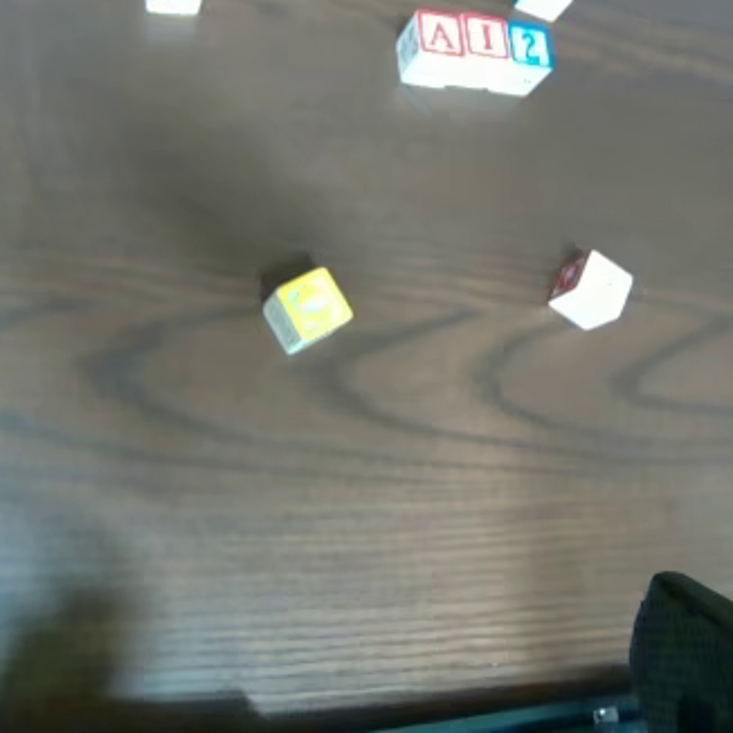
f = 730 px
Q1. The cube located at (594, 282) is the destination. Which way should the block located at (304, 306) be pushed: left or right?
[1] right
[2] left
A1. 1

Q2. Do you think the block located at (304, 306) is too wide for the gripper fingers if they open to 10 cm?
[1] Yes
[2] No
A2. 2

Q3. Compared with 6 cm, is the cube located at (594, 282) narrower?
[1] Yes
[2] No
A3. 1

